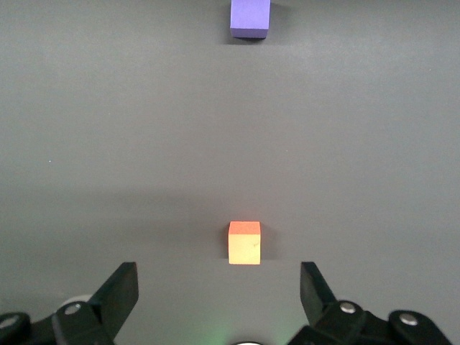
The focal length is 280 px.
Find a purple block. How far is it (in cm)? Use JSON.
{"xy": [249, 16], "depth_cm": 44.1}
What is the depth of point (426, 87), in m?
0.498
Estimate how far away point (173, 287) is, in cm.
62.1
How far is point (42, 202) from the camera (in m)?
0.594
